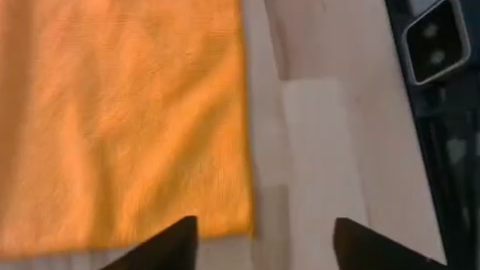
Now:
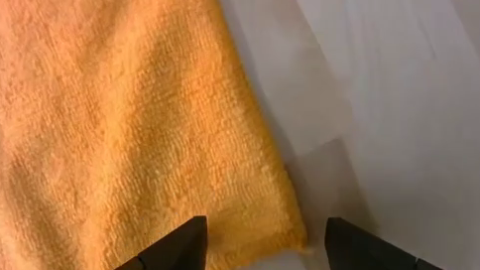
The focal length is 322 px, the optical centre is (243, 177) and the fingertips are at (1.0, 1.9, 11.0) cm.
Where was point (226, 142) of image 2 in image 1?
[229, 169]
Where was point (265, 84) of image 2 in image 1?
[256, 145]
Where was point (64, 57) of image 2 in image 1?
[157, 91]
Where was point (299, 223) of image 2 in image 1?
[253, 222]
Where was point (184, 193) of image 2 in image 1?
[197, 187]
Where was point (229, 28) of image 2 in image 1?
[248, 114]
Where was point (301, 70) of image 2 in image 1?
[276, 147]
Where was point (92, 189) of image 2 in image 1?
[144, 167]
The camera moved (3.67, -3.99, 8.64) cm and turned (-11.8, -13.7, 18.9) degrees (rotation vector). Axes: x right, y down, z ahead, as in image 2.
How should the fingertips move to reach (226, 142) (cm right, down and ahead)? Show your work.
Match in image 1: (229, 169)
Lens distortion: small
Corrected for the turn = (229, 169) rotated by (11.8, 13.7, -18.9) degrees = (293, 94)
Disparity in x = 293 - 226 = 67 px
Pixels from centre = 293 - 243 = 50 px
Depth = (focal length × move right - pixels from centre × move ahead) / disparity = (322 × 3.67 - 50 × 8.64) / 67 = (1181.74 - 432) / 67 = 749.74 / 67 = 11.2 cm
Right of the camera = (x - centre x) × depth / focal length = (226 - 243) × 11.2 / 322 = -0.6 cm
Down from the camera = (y - centre y) × depth / focal length = (142 - 177) × 11.2 / 322 = -1.2 cm
Offset = (right, down, depth) - fingertips = (-0.6, -1.2, 11.2) - (1.0, 1.9, 11.0) = (-1.6, -3.1, 0.2) cm
Between the fingers? no
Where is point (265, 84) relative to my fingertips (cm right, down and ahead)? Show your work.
Match in image 1: (256, 145)
Lens distortion: small
Corrected for the turn = (256, 145) rotated by (11.8, 13.7, -18.9) degrees = (313, 58)
Disparity in x = 313 - 265 = 48 px
Pixels from centre = 313 - 243 = 70 px
Depth = (focal length × move right - pixels from centre × move ahead) / disparity = (322 × 3.67 - 70 × 8.64) / 48 = (1181.74 - 604.8) / 48 = 576.94 / 48 = 12.0 cm
Right of the camera = (x - centre x) × depth / focal length = (265 - 243) × 12.0 / 322 = 0.8 cm
Down from the camera = (y - centre y) × depth / focal length = (84 - 177) × 12.0 / 322 = -3.5 cm
Offset = (right, down, depth) - fingertips = (0.8, -3.5, 12.0) - (1.0, 1.9, 11.0) = (-0.2, -5.4, 1.0) cm
Between the fingers? no
